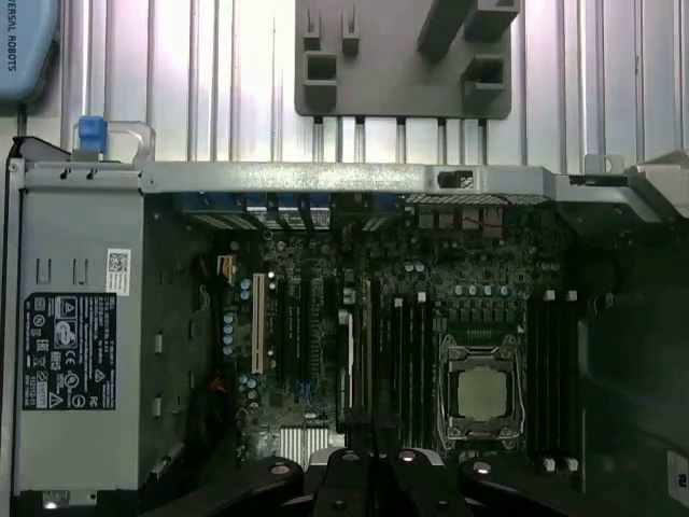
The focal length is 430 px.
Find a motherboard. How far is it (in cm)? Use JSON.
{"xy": [401, 317], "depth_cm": 38.3}
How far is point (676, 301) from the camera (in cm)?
27.2
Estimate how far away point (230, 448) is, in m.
0.337
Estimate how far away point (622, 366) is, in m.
0.331
